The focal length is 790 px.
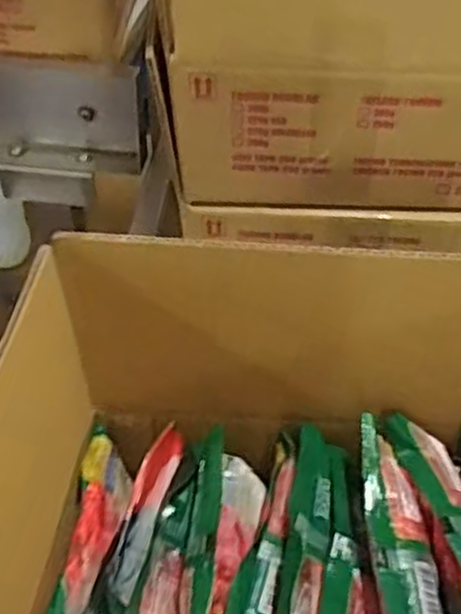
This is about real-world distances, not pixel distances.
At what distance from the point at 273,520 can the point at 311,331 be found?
10.4 centimetres

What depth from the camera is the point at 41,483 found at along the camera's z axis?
0.373 meters

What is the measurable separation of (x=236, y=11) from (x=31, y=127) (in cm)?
42.6

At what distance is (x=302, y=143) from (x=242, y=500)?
0.258m

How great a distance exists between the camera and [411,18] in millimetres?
502

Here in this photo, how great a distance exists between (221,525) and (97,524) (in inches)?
2.59

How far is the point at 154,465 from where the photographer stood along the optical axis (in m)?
0.442

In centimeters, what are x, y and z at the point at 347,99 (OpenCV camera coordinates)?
(8.0, -14.0, 53.8)

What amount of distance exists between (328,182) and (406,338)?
200 millimetres

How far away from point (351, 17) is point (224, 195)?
0.524ft

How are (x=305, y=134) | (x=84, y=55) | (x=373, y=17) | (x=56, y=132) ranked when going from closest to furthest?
(x=373, y=17)
(x=305, y=134)
(x=84, y=55)
(x=56, y=132)

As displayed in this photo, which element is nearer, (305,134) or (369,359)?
(369,359)

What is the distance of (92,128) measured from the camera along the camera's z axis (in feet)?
2.774

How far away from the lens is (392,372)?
0.432m

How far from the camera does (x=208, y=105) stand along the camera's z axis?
551 mm

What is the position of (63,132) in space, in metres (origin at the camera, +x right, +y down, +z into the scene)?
(-0.174, -0.183, 0.871)

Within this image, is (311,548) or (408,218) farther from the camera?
(408,218)

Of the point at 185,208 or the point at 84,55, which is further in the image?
the point at 84,55

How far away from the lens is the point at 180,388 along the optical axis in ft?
1.507

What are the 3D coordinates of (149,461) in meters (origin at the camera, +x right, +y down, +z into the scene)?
(-0.044, 0.086, 0.442)

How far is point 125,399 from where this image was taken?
46.5 cm

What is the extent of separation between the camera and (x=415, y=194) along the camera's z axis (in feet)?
1.919

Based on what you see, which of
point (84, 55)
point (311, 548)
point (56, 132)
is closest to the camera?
point (311, 548)
